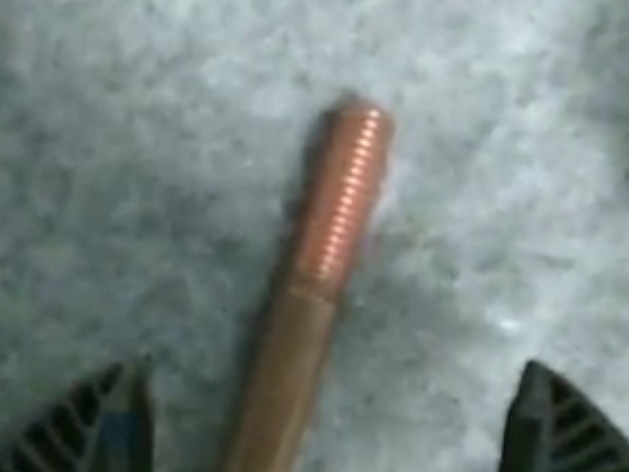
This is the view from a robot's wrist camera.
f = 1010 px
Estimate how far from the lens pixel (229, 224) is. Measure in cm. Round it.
Pixel (229, 224) sits about 15 centimetres away.
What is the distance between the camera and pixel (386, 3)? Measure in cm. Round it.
15 centimetres.
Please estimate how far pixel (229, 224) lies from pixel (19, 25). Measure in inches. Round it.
Looks like 2 inches.
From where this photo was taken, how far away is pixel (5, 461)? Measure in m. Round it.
Close to 0.10 metres.
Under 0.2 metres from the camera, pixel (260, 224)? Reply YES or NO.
YES
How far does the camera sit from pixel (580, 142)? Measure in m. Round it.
About 0.15 metres.
